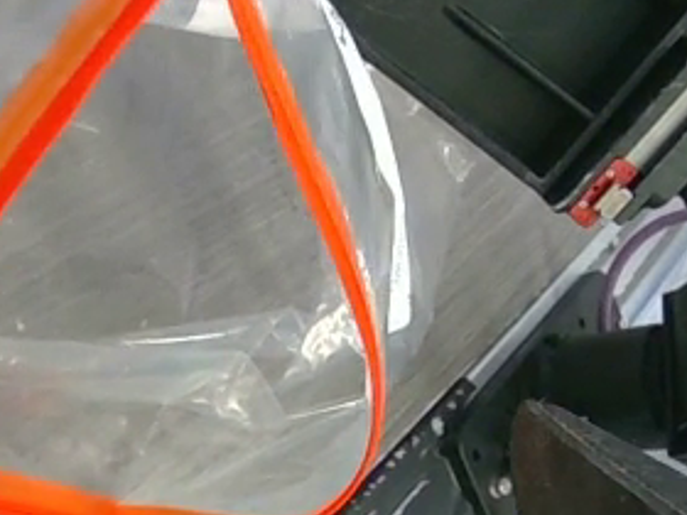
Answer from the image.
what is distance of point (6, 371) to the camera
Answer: 28.2cm or so.
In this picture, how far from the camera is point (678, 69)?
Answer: Its depth is about 25.3cm.
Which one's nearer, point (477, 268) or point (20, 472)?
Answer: Going with point (20, 472).
